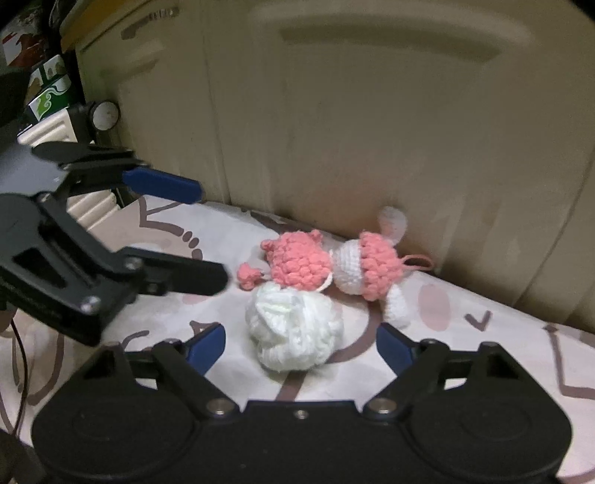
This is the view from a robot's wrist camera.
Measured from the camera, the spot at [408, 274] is 23.8 cm away.
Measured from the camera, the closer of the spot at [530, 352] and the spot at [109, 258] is the spot at [109, 258].
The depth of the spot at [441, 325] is 20.1 cm.
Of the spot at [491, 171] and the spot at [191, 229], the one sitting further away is the spot at [191, 229].
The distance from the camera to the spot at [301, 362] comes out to 16.2 cm.
